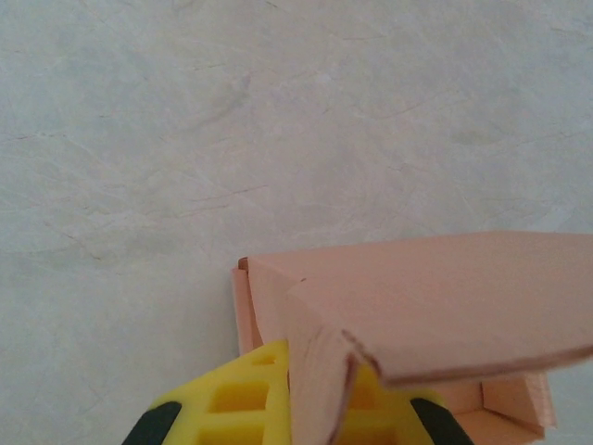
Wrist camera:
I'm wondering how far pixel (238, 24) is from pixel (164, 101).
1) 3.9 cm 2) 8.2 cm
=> 2) 8.2 cm
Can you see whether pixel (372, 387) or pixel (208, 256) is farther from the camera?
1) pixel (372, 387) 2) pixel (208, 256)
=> 2) pixel (208, 256)
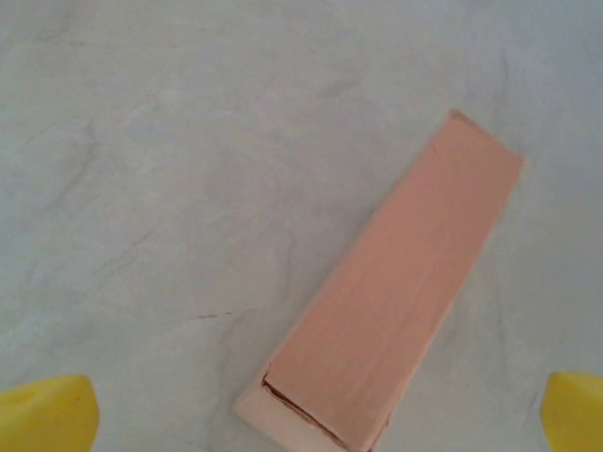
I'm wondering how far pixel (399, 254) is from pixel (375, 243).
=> 1.0 cm
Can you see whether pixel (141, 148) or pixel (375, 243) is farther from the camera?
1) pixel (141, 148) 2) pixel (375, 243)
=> 1) pixel (141, 148)
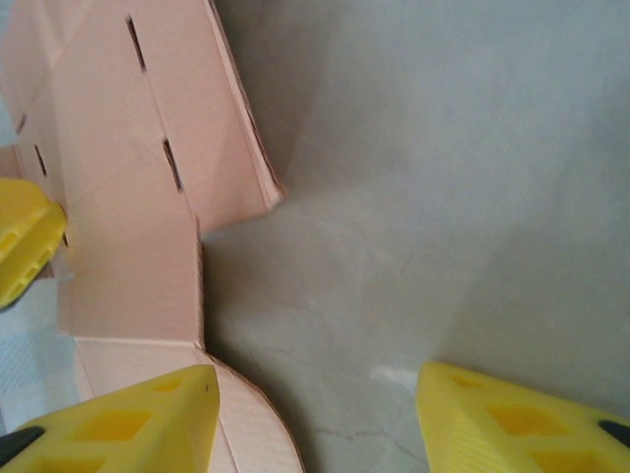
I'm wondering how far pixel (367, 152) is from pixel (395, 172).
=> 0.9 cm
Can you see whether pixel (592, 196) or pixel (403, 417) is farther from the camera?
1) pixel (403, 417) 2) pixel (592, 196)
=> 1) pixel (403, 417)
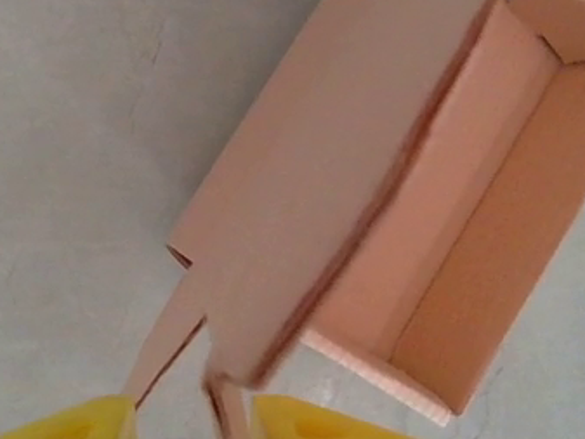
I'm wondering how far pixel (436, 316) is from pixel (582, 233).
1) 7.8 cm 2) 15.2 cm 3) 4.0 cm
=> 1) 7.8 cm
